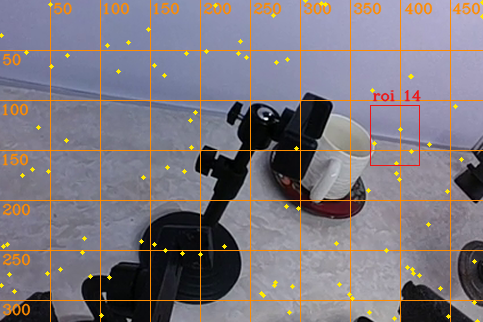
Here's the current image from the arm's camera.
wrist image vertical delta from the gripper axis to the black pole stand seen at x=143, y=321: 2.0 inches down
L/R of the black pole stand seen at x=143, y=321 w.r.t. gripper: Left
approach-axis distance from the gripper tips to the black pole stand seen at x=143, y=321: 1.3 inches
